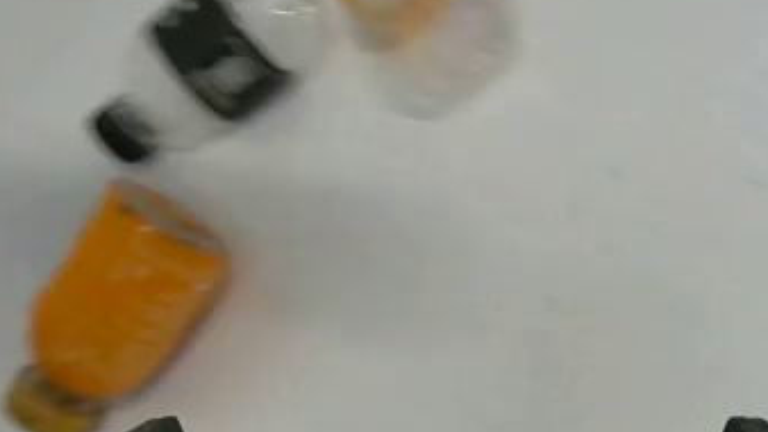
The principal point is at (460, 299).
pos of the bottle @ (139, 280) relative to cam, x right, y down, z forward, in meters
[-0.135, -0.008, 0.375]
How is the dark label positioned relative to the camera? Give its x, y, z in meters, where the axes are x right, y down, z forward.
[-0.123, -0.120, 0.436]
